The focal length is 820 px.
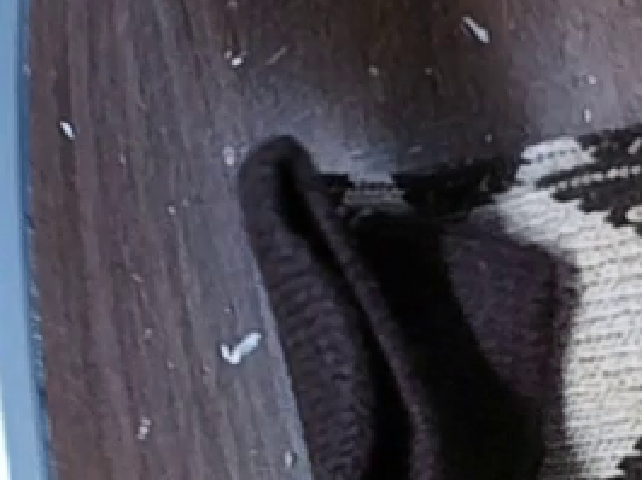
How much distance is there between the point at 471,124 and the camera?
0.112m

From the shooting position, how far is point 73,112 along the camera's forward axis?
0.163 m

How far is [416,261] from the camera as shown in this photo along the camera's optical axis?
3.83 inches

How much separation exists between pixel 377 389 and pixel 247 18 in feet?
0.248

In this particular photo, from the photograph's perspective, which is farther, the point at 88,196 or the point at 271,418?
the point at 88,196

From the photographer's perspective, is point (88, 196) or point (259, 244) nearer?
point (259, 244)

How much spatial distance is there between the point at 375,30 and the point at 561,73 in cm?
3.2

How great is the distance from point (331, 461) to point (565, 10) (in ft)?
0.219

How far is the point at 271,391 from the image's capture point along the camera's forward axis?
124 millimetres

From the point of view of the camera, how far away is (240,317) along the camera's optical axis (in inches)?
5.11

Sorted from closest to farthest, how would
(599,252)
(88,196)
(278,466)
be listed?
(599,252) → (278,466) → (88,196)

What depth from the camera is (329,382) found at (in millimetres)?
93

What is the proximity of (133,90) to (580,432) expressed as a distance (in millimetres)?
105

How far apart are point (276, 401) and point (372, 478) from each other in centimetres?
3.8

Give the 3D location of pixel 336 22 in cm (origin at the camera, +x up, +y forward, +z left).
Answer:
(3.5, 12.8, -0.2)

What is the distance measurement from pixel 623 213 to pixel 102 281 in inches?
3.84

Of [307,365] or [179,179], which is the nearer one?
[307,365]

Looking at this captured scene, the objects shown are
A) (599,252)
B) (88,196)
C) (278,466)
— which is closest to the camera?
(599,252)

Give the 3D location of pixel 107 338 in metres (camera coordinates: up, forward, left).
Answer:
(-0.018, 0.147, 0.039)

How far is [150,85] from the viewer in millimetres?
150

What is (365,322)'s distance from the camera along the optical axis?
3.68 inches

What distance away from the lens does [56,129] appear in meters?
0.165

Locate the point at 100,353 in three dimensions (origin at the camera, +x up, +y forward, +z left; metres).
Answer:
(-0.021, 0.147, 0.041)
